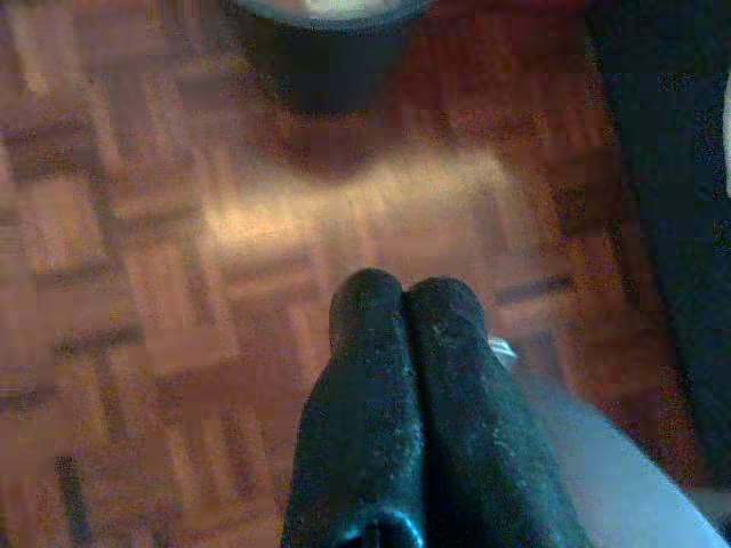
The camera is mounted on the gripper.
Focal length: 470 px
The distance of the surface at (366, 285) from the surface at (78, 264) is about 66.3 cm.
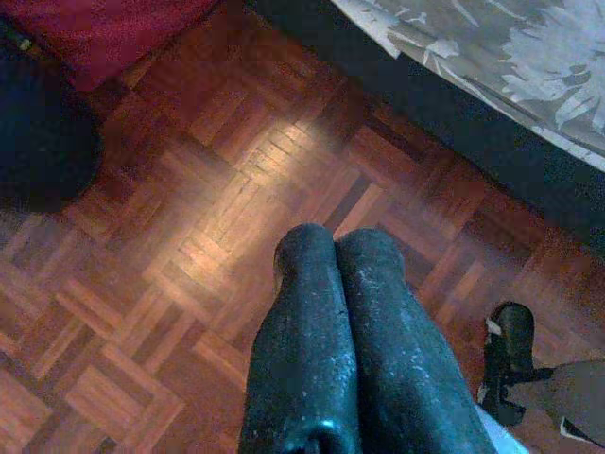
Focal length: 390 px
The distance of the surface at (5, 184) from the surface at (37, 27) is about 22.5 cm.
